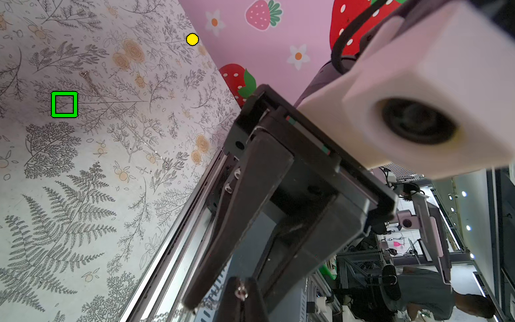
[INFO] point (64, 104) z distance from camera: 0.273 m.
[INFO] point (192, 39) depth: 0.551 m.
